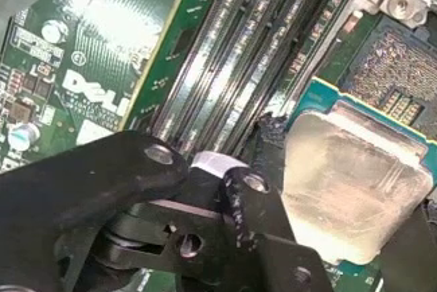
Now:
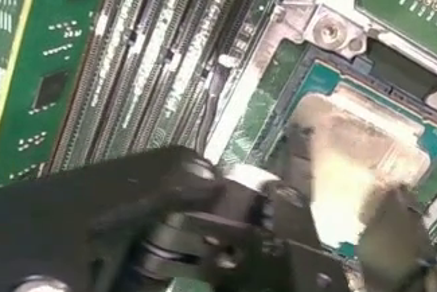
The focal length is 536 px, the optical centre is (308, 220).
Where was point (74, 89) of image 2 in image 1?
[191, 44]
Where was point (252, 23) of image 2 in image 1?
out of view
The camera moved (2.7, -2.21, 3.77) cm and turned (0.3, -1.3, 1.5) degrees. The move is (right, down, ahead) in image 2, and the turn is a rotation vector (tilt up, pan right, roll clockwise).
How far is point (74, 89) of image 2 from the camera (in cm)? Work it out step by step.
In image 1: (191, 44)
Lens distortion: small
Corrected for the turn = (191, 44) rotated by (-0.3, 1.3, -1.5) degrees = (199, 51)
Shift in x = 199 - 74 = 125 px
Pixels from centre = 199 - 308 = -109 px
Depth = (focal length * move right - pixels from centre * move ahead) / shift = (536 * 2.7 - (-109) * 3.77) / 125 = (1447.2 - (-410.93)) / 125 = 1858.13 / 125 = 14.9 cm
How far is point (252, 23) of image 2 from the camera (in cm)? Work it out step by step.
In image 1: out of view, so can't triangulate
Depth by eye ~ 14.0 cm
